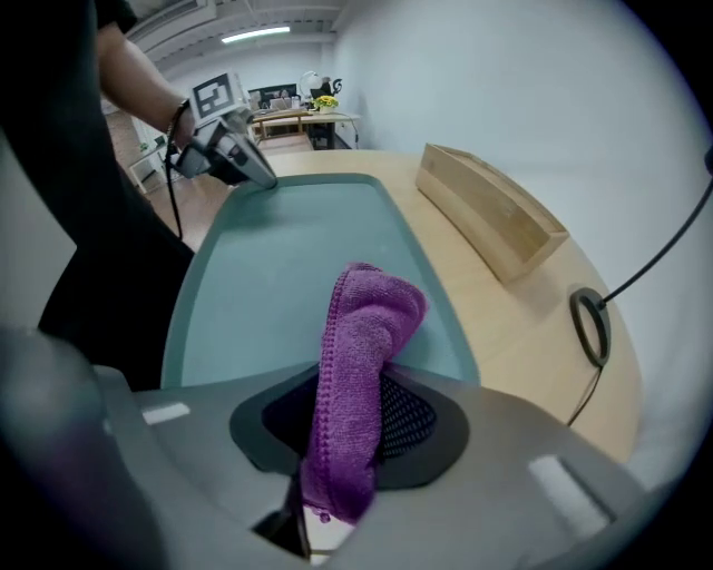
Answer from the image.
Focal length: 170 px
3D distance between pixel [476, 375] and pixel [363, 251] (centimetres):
16.2
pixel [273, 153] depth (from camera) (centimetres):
58.8
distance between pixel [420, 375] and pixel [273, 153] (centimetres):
89.5
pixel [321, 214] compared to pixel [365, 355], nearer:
pixel [365, 355]
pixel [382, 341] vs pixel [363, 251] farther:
pixel [363, 251]
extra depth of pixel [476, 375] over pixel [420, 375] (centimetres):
3.2
